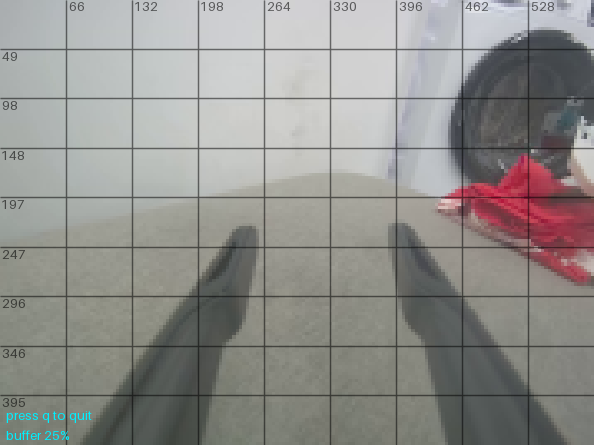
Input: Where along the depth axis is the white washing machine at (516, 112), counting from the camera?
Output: Approx. 93 cm
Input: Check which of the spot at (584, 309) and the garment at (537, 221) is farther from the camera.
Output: The garment at (537, 221)
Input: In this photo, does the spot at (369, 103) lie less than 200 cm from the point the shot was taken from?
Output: Yes
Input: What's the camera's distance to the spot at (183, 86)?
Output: Approx. 50 cm
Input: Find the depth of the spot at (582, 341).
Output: Approx. 21 cm
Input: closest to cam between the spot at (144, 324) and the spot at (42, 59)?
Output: The spot at (144, 324)
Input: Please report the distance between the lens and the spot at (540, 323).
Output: Approx. 23 cm
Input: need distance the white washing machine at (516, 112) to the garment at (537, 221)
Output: Approx. 83 cm
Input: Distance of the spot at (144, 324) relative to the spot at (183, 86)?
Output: Approx. 41 cm
